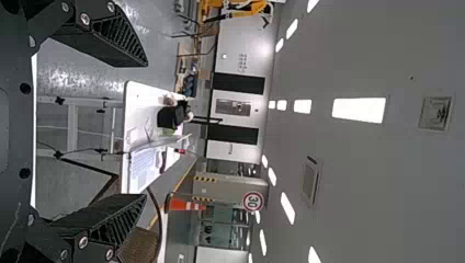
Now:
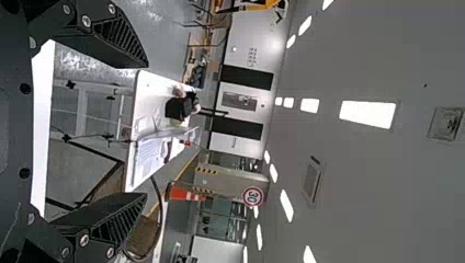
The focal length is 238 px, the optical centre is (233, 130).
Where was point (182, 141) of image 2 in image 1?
[177, 150]
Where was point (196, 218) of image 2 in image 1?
[198, 228]
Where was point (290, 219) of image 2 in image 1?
[291, 221]
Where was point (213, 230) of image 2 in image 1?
[216, 239]
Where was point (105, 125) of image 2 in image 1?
[98, 139]
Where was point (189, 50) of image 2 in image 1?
[179, 60]
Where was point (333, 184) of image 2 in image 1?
[332, 183]
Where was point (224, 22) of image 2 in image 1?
[211, 30]
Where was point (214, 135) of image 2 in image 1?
[210, 143]
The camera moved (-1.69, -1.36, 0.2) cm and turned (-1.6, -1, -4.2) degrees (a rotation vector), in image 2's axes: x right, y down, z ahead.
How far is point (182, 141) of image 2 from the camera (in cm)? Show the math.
Match in image 1: (177, 150)
Lens distortion: small
Without the rotation = (177, 150) rotated by (1.6, 1, 4.2) degrees = (180, 139)
Shift in x = 180 - 182 = -2 px, too small to triangulate
Depth ≈ 202.4 cm
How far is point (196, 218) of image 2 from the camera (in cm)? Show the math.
Match in image 1: (198, 228)
Lens distortion: small
Without the rotation = (198, 228) rotated by (1.6, 1, 4.2) degrees = (196, 217)
Shift in y = 217 - 218 = -1 px, too small to triangulate
Depth ≈ 978.7 cm
